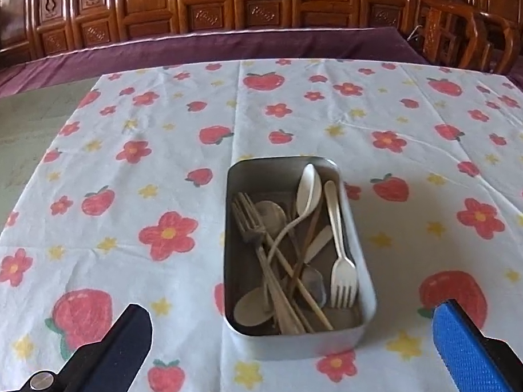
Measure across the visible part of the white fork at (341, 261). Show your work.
True span ≈ 12.0 cm
Edge pixels: (338, 193), (344, 308)
Span in the image = √((344 − 338)² + (308 − 193)²) = 115 px
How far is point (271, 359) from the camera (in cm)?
28.4
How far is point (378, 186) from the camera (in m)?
0.447
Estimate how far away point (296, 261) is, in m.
0.357
